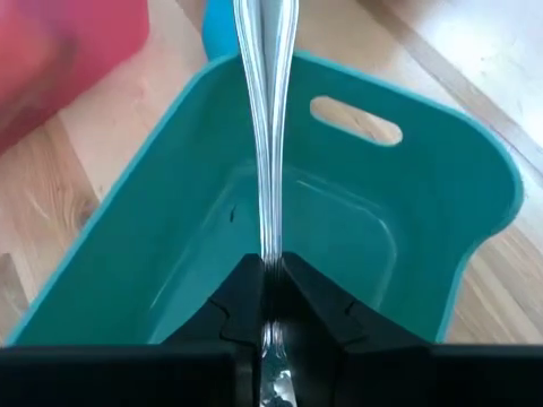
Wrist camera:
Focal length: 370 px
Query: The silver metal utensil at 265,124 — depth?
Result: 10.0 cm
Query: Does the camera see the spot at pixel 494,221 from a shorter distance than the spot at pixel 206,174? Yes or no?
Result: yes
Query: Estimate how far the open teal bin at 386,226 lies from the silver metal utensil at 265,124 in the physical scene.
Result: 8.4 cm
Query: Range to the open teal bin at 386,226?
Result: 16.0 cm
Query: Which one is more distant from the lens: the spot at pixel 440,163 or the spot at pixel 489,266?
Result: the spot at pixel 489,266
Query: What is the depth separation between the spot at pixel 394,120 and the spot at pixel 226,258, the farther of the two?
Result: 2.5 cm
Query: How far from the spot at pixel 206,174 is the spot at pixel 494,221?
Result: 10.1 cm
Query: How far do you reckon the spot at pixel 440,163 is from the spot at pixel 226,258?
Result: 8.9 cm
